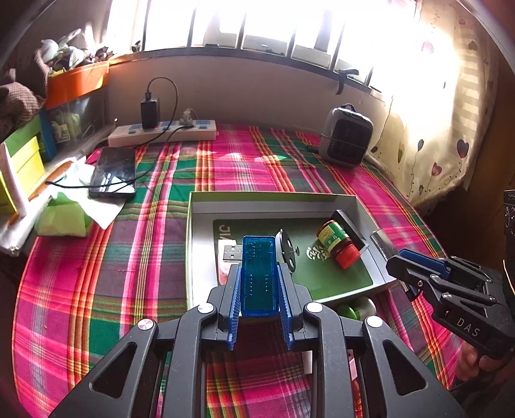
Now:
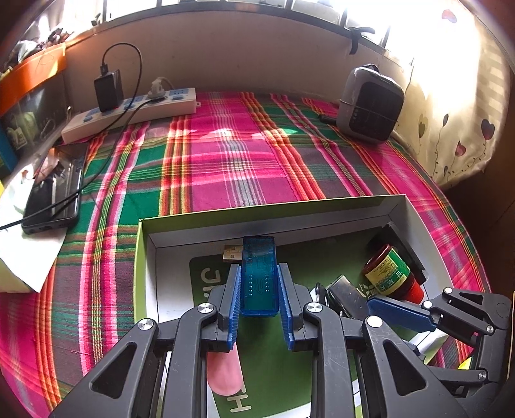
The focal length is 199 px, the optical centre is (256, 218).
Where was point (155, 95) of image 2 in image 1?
[186, 123]
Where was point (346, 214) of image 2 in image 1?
[309, 205]
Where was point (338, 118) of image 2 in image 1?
[320, 148]
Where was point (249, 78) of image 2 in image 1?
[256, 115]
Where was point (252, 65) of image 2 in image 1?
[258, 104]
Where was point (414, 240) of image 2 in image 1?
[363, 226]
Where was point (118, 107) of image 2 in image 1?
[157, 127]
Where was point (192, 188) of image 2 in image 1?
[215, 186]
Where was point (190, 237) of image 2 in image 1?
[215, 207]
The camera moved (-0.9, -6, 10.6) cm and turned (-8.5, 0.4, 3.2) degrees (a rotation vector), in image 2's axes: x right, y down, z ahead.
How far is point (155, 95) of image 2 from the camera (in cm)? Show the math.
Same point in image 1: (186, 123)
Lens distortion: too large to triangulate
Depth by eye ≈ 25.1 cm
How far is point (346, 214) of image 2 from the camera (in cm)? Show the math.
Same point in image 1: (309, 205)
Lens distortion: too large to triangulate
Depth by eye ≈ 16.0 cm
